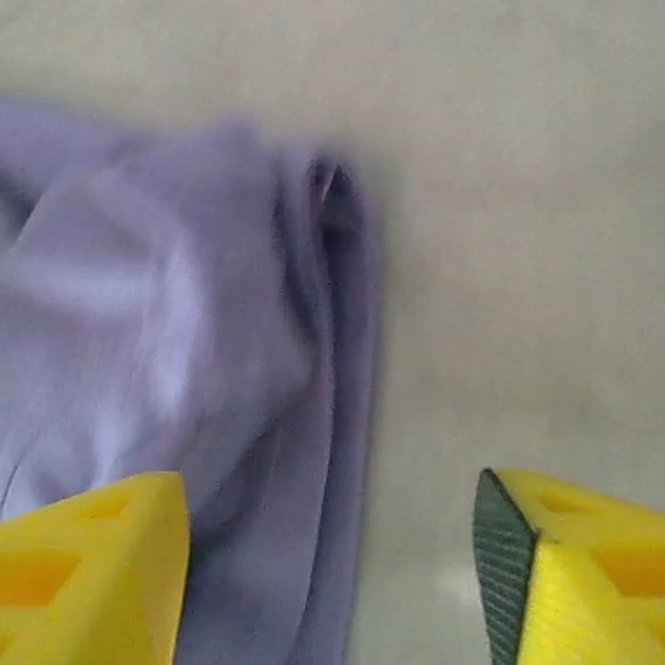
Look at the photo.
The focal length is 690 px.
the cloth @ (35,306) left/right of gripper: left
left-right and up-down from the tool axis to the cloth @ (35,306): left by 3.1 inches, down by 0.8 inches
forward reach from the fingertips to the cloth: 3.5 inches
